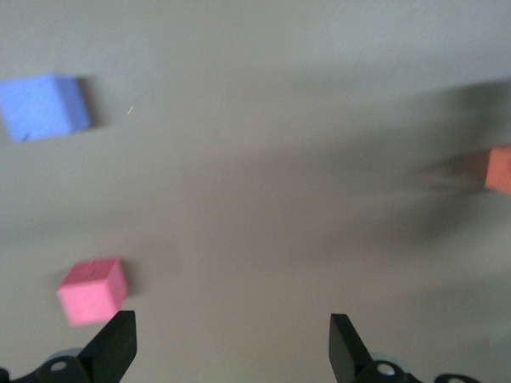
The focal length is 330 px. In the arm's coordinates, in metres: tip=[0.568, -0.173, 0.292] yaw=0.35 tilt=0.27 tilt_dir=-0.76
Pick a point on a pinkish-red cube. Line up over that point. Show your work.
Pinkish-red cube: pixel (92, 291)
Going straight down, the gripper lands at: (218, 182)
Gap right in the picture ≈ -0.169 m
Gap up in the picture ≈ -0.121 m
Picture right, in the arm's axes = (cos(yaw), sin(yaw)) = (cos(0.35), sin(0.35)) = (0.939, 0.343)
Picture up, in the arm's axes = (-sin(yaw), cos(yaw)) = (-0.343, 0.939)
Move = gap right × picture right + gap up × picture up = -0.169 × (0.939, 0.343) + (-0.121) × (-0.343, 0.939) = (-0.117, -0.172) m
Target = tip + move = (0.568, -0.173) + (-0.117, -0.172) = (0.451, -0.345) m
Length of the move = √((-0.117)² + (-0.172)²) = 0.208 m
Lined up already (within 0.02 m)? 0.208 ≥ 0.02, so no
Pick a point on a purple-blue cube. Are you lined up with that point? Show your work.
Purple-blue cube: pixel (42, 105)
Going straight down, the gripper lands at: (218, 182)
Gap right in the picture ≈ -0.176 m
Gap up in the picture ≈ 0.107 m
Picture right, in the arm's axes = (cos(yaw), sin(yaw)) = (cos(0.35), sin(0.35)) = (0.939, 0.343)
Picture up, in the arm's axes = (-sin(yaw), cos(yaw)) = (-0.343, 0.939)
Move = gap right × picture right + gap up × picture up = -0.176 × (0.939, 0.343) + 0.107 × (-0.343, 0.939) = (-0.202, 0.040) m
Target = tip + move = (0.568, -0.173) + (-0.202, 0.040) = (0.366, -0.133) m
Length of the move = √((-0.202)² + 0.040²) = 0.206 m
Lined up (within 0.02 m)? 0.206 ≥ 0.02, so no
